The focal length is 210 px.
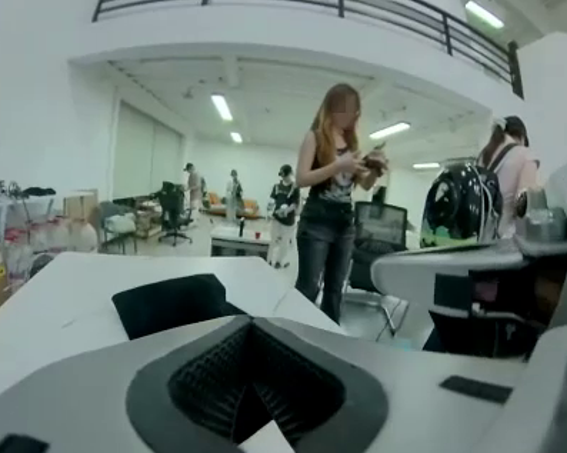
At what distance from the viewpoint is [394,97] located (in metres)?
2.95

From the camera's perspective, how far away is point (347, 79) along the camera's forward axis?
8.625 feet

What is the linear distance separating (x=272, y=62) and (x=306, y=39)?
0.83 meters

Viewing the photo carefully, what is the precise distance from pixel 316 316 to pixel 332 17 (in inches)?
102.54

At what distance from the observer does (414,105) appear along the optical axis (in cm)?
304.3

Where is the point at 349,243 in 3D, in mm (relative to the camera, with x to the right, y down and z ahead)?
(389, 103, 1284)

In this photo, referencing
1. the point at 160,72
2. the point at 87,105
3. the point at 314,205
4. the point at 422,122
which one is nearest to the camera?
the point at 314,205

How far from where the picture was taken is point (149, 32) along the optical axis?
57.20 inches

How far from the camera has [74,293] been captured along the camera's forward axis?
1.093ft

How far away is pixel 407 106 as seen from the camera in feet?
10.37

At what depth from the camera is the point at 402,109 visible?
331.3cm

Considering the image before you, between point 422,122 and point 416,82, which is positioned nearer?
point 416,82

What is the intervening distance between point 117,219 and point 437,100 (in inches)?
201.94

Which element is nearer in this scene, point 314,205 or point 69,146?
point 314,205

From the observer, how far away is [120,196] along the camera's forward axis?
3345mm

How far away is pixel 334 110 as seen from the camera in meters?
1.12

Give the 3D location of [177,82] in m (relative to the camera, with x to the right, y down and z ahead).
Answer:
(-1.702, -2.423, 2.883)

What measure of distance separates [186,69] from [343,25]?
2.19 m

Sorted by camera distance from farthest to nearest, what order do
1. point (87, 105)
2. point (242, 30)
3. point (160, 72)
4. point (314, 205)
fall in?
point (160, 72) > point (87, 105) > point (242, 30) > point (314, 205)

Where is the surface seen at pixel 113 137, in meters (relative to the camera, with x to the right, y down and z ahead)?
(-2.645, -1.391, 2.602)

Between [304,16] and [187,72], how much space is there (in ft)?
6.31

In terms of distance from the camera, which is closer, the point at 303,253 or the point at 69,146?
the point at 303,253

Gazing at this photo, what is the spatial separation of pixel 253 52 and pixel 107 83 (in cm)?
234.0
